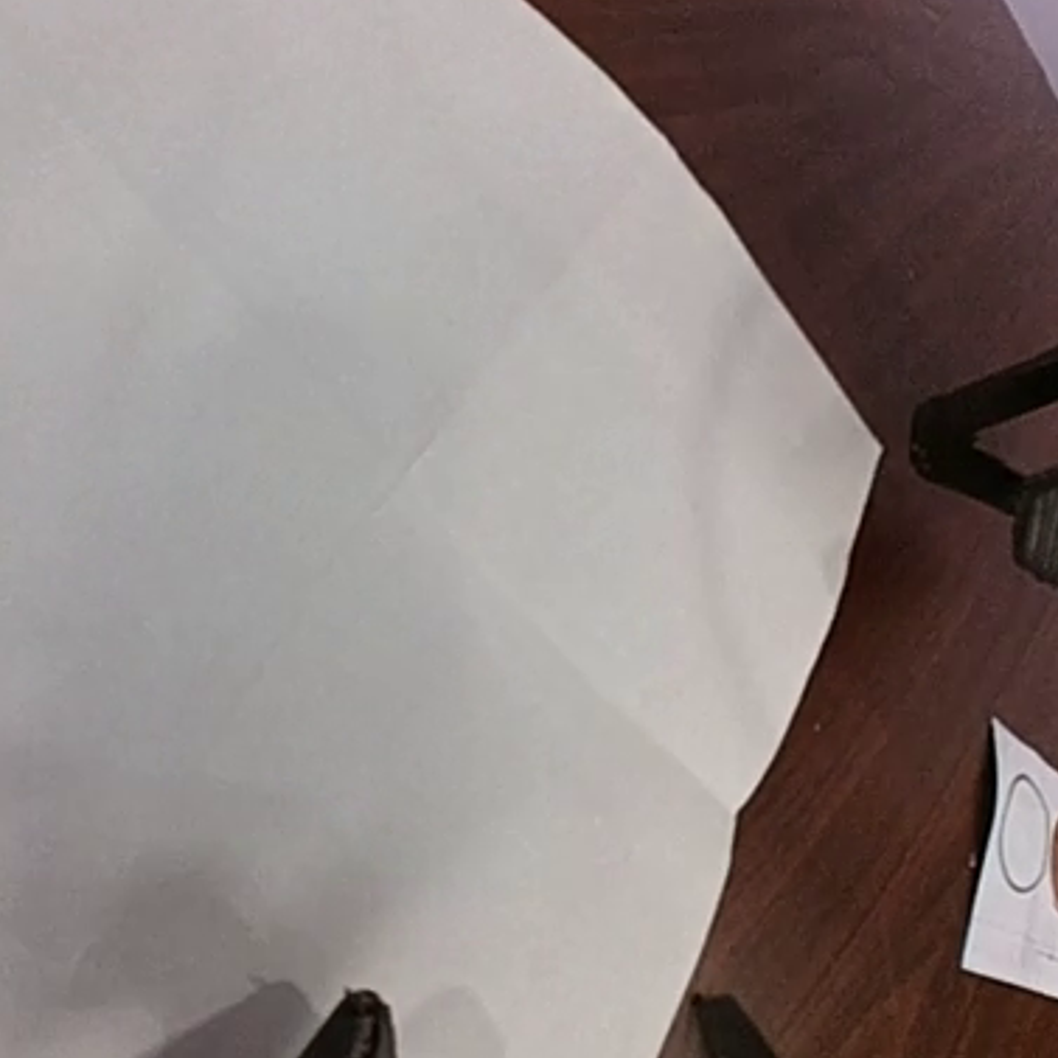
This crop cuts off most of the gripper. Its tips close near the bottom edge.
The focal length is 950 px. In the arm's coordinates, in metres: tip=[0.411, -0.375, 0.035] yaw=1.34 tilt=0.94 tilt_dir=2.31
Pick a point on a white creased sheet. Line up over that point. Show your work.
White creased sheet: at (239, 492)
Spot straight below the gripper: (417, 1001)
Offset right in the picture ≈ -0.028 m
Offset up in the picture ≈ 0.063 m
Picture right, in the arm's axes = (cos(yaw), sin(yaw)) = (cos(1.34), sin(1.34)) = (0.229, 0.973)
Picture up, in the arm's axes = (-sin(yaw), cos(yaw)) = (-0.973, 0.229)
Move = offset right × picture right + offset up × picture up = -0.028 × (0.229, 0.973) + 0.063 × (-0.973, 0.229) = (-0.068, -0.013) m
Goal = tip + move = (0.411, -0.375) + (-0.068, -0.013) = (0.343, -0.388) m
Length of the move = √((-0.068)² + (-0.013)²) = 0.069 m
Lined up before the move (within 0.02 m)? 0.069 ≥ 0.02, so no
